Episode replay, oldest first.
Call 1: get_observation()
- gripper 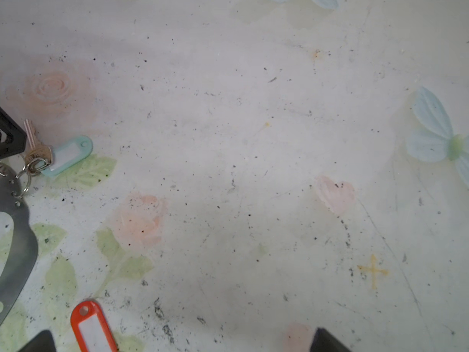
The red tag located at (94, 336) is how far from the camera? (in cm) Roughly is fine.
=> 16 cm.
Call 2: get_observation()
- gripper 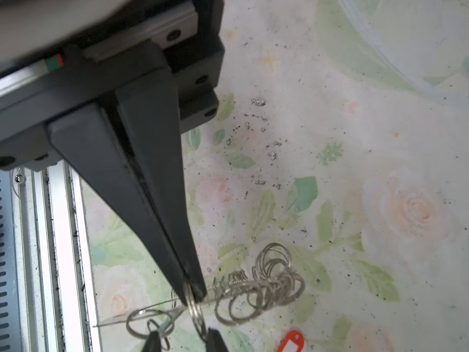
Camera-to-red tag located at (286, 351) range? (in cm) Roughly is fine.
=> 28 cm.
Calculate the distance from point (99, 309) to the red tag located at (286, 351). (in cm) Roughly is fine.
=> 21 cm.
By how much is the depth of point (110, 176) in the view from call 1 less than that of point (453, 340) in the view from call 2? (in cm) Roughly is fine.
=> 10 cm.
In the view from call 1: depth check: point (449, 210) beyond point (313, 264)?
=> Yep.
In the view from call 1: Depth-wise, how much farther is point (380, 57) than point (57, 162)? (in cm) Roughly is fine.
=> 13 cm.
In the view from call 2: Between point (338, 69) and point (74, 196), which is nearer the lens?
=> Point (74, 196).
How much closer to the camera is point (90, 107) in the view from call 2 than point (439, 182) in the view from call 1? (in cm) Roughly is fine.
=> 21 cm.
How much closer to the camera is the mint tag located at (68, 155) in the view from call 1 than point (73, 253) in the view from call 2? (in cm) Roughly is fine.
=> 6 cm.
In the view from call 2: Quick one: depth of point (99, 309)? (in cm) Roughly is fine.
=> 26 cm.
